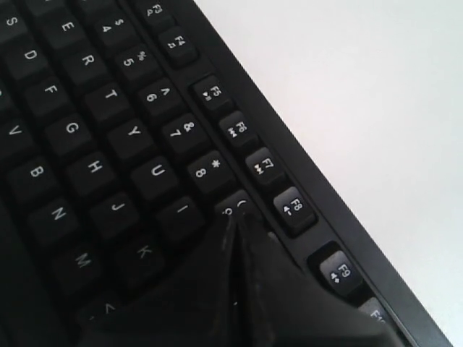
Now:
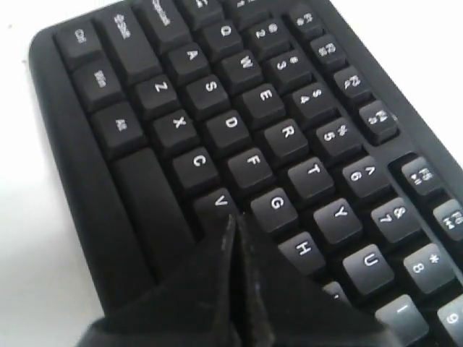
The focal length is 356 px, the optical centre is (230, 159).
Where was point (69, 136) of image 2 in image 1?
out of view
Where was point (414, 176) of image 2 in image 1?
[205, 93]
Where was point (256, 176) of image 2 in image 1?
[52, 104]
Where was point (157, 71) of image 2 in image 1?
out of view
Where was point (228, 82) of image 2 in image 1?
[31, 17]
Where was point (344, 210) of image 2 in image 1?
[138, 128]
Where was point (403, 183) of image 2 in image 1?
[197, 101]
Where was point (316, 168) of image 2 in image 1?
[114, 93]
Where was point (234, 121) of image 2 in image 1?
[33, 54]
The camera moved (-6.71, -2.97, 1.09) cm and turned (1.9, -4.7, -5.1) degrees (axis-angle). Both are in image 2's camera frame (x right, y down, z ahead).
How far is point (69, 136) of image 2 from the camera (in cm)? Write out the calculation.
Same point in image 1: out of view, so can't triangulate
Depth by eye ≈ 14.8 cm
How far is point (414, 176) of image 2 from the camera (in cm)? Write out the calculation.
Same point in image 1: (205, 93)
Lens distortion: small
Corrected for the turn = (205, 93) rotated by (-1.9, 4.7, 5.1) degrees = (240, 105)
Parallax in x = 240 − 414 = -174 px
Pixels from centre = 240 − 230 = 10 px
Depth = (focal length × move right − pixels from centre × move ahead) ÷ parallax = (356 × (-6.71) − 10 × 1.09) ÷ (-174) = (-2388.76 − 10.9) ÷ (-174) = -2399.66 ÷ (-174) = 13.8 cm
